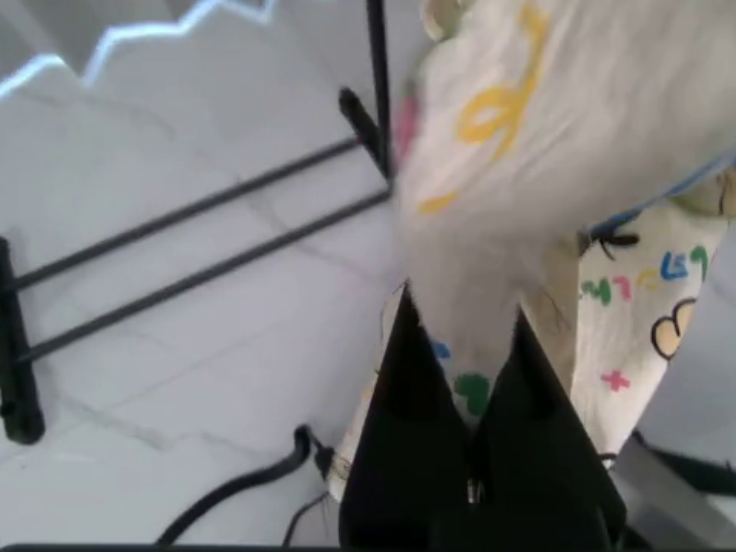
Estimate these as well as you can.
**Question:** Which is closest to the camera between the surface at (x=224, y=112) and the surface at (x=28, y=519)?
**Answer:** the surface at (x=28, y=519)

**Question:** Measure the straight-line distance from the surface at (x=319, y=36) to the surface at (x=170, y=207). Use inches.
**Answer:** approx. 20.7 in

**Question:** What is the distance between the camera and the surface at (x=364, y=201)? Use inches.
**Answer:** approx. 36.8 in

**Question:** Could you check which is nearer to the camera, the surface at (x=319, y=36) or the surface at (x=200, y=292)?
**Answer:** the surface at (x=200, y=292)

